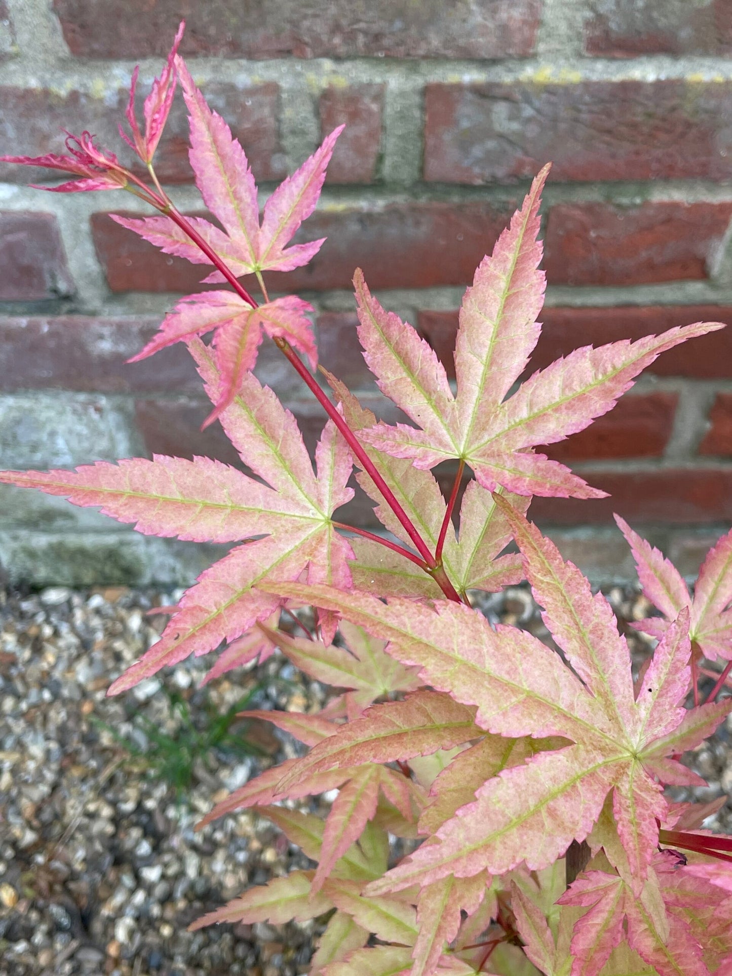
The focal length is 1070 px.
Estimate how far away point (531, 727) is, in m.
0.222
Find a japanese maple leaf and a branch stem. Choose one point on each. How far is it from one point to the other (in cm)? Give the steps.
Japanese maple leaf: pixel (497, 371), depth ≈ 25.1 cm
Branch stem: pixel (324, 404), depth ≈ 23.3 cm
Gap across the image ≈ 4.1 cm
Depth gap = 25.1 - 23.3 = 1.8 cm
Total distance = √(gap across the image² + depth gap²) = √(4.1² + 1.8²) = 4.5 cm
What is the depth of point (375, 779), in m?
0.321
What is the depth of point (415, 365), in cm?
25.3
